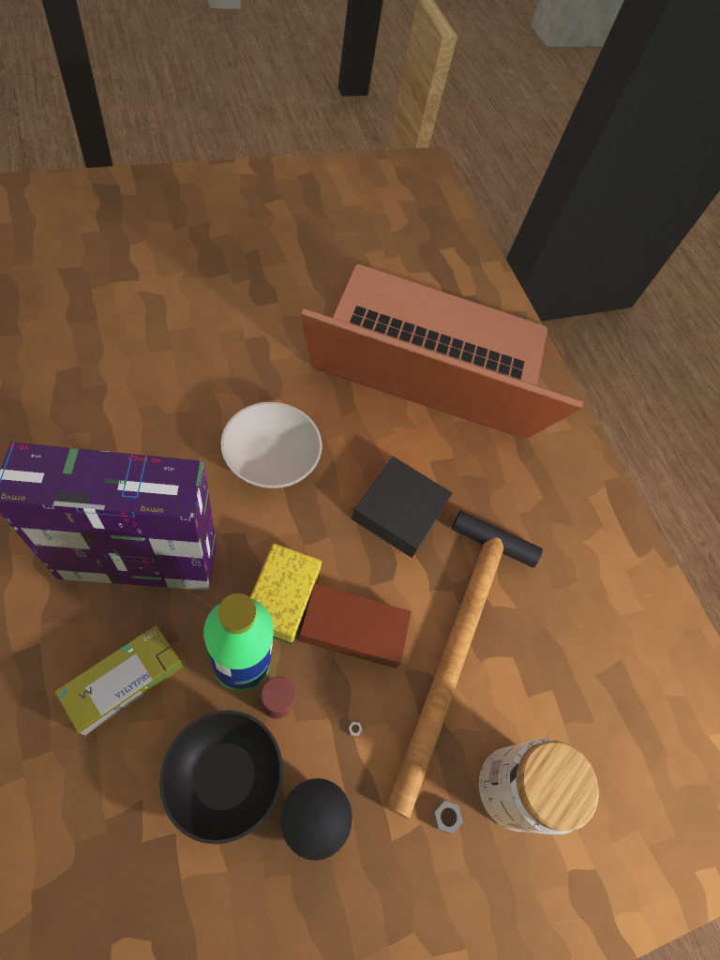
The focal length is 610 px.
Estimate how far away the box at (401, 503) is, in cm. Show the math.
Real size ≈ 9.7 cm
Edges: (380, 538), (421, 474)
Size in pixels = √((421 − 380)² + (538 − 474)²) = 76 px
Depth = focal length × real size / size in pixels = 610 × 9.7 / 76 = 77.9 cm
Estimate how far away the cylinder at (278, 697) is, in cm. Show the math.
Real size ≈ 4.0 cm
Edges: (278, 677), (278, 718)
Size in pixels = 718 − 677 = 41 px
Depth = focal length × real size / size in pixels = 610 × 4.0 / 41 = 59.5 cm
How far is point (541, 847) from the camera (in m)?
0.613
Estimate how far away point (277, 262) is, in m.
0.940
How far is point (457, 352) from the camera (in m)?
0.891
